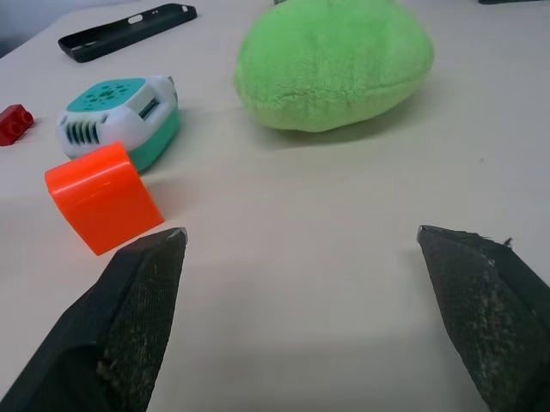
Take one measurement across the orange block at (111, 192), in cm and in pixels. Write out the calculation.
Physical size: about 3.2 cm
Edge pixels: (65, 217), (140, 178)
Size in pixels = sqrt((140 - 65)^2 + (217 - 178)^2) = 85 px
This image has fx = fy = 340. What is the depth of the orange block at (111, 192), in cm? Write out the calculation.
Distance = focal length * physical size / size in pixels = 340 * 3.2 / 85 = 12.8 cm
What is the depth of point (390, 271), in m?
0.114
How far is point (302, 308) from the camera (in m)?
0.108
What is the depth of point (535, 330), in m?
0.058
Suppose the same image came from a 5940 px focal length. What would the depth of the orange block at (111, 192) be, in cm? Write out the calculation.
Distance = focal length * physical size / size in pixels = 5940 * 3.2 / 85 = 223.6 cm
